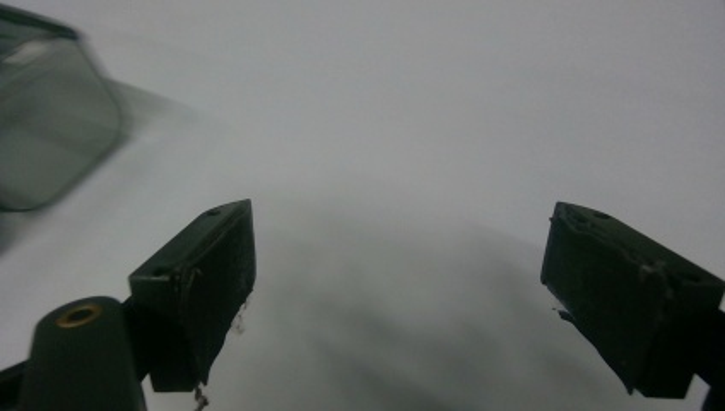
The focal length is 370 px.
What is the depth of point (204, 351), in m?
0.07
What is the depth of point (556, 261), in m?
0.09
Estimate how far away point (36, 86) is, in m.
0.13
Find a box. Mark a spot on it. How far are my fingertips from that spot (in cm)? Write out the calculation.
Where the fingertips would meet: at (390, 233), depth ≈ 11.2 cm
Box: at (41, 120), depth ≈ 13.5 cm
Ahead = object depth - fingertip depth = 13.5 - 11.2 = 2.3 cm
Right of the fingertips ≈ -12.6 cm
Down from the fingertips ≈ -4.0 cm
Straight-line distance = √(ahead² + right² + down²) = √(2.3² + (-12.6)² + (-4.0)²) = 13.4 cm
